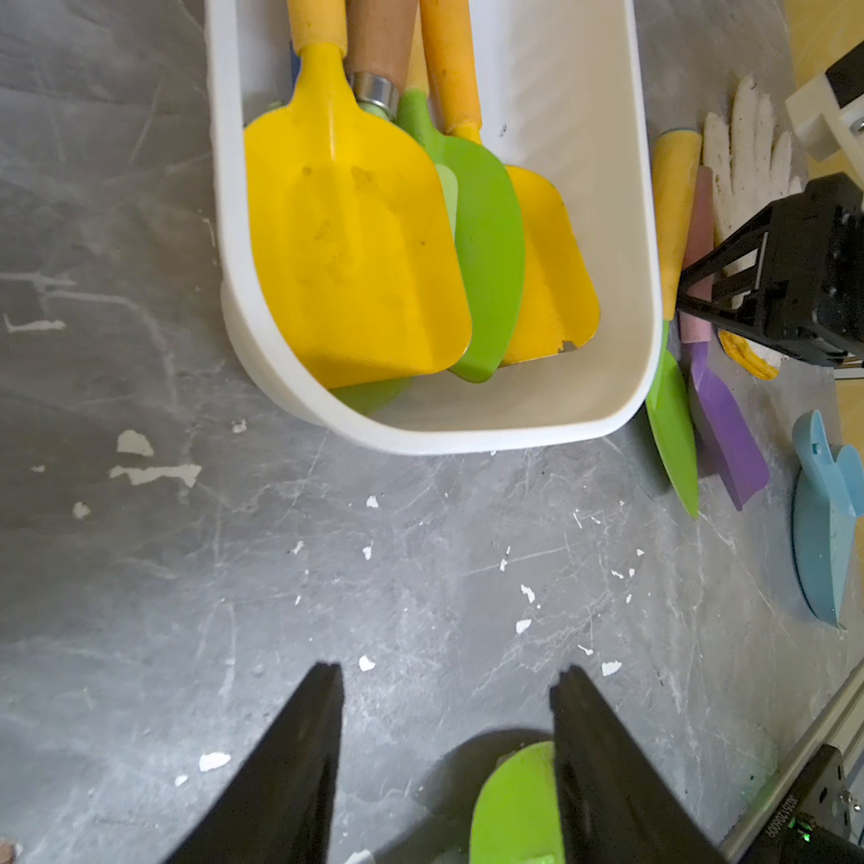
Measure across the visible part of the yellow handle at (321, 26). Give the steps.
Real size ~ 1.7 cm
Endpoints: (291, 27), (346, 26)
Apparent size = sqrt((346 - 291)**2 + (27 - 26)**2) = 55 px
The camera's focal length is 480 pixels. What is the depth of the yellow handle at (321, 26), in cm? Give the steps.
Depth = focal length * real size / apparent size = 480 * 1.7 / 55 = 14.8 cm
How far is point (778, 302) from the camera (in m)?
0.24
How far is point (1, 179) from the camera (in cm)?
13.3
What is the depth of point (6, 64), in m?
0.14
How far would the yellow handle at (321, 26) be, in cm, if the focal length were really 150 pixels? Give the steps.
Depth = focal length * real size / apparent size = 150 * 1.7 / 55 = 4.6 cm
